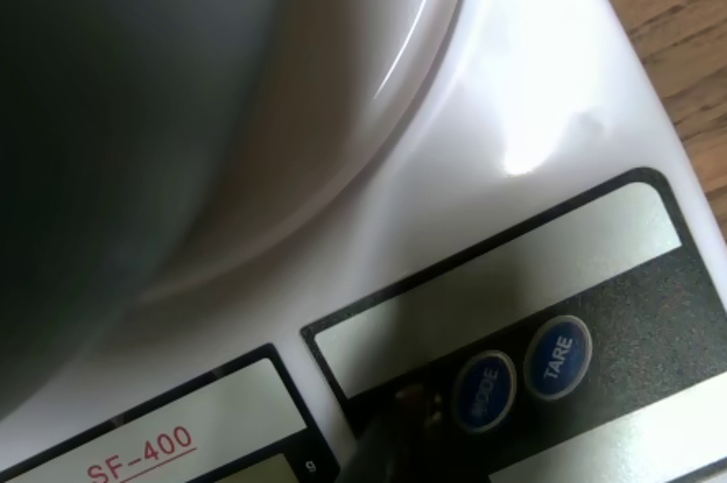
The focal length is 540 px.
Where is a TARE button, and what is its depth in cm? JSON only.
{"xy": [560, 349], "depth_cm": 9.3}
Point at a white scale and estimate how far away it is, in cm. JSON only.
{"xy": [472, 214], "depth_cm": 9.2}
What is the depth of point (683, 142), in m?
0.11
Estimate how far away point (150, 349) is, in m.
0.10
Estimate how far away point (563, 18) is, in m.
0.09
